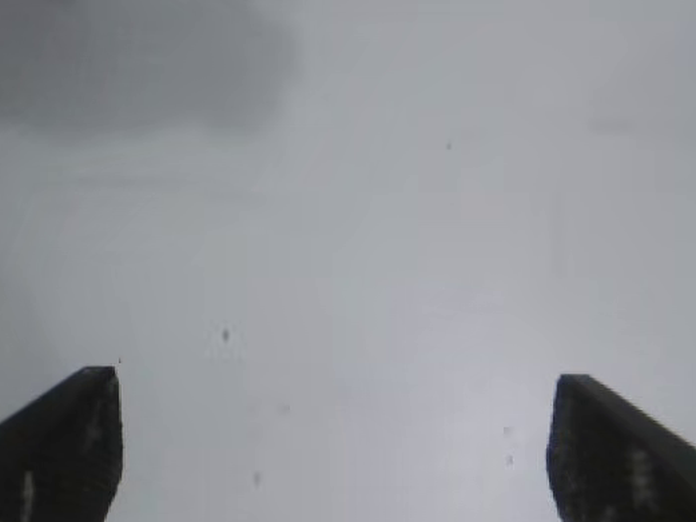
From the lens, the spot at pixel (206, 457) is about 12.6 in away.
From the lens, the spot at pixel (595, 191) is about 12.3 in away.
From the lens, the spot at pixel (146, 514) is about 12.7 in away.
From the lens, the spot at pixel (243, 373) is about 12.3 in away.
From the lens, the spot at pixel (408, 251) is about 12.2 in away.
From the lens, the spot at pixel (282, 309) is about 12.2 in away.
